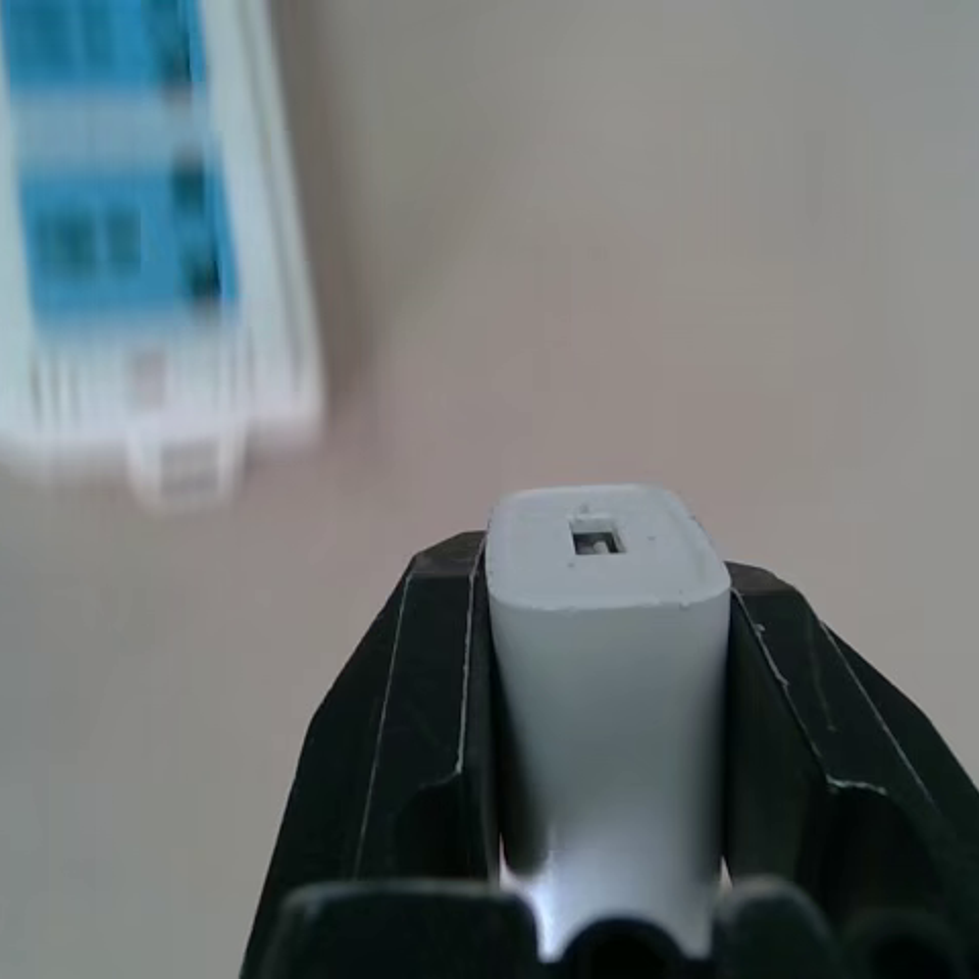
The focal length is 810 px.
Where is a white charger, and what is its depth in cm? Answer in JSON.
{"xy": [602, 653], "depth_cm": 7.1}
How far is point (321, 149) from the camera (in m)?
0.197
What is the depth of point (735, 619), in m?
0.077
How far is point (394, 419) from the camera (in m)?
0.189
